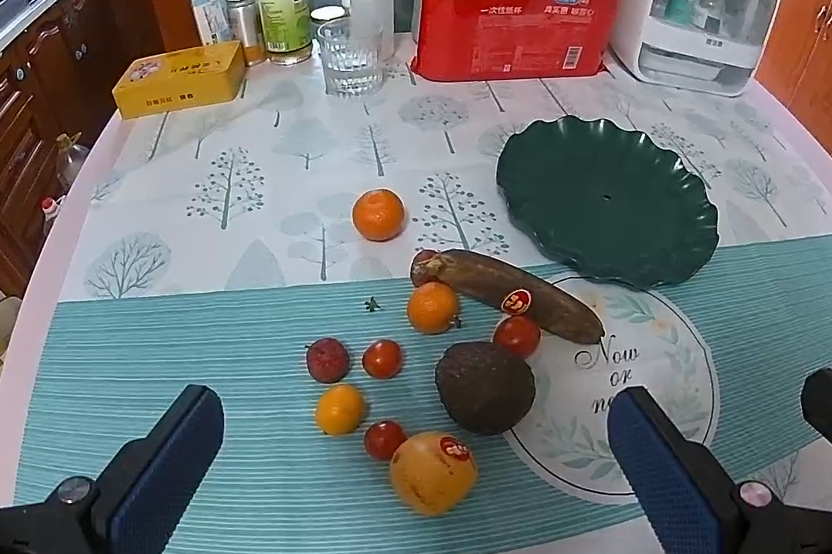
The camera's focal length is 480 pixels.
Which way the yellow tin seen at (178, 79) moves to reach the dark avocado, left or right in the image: right.
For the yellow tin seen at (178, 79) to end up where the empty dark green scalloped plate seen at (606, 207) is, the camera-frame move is 20.0 inches right, 7.4 inches down and 3.9 inches back.
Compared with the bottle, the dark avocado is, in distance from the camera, closer.
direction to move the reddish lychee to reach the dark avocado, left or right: right
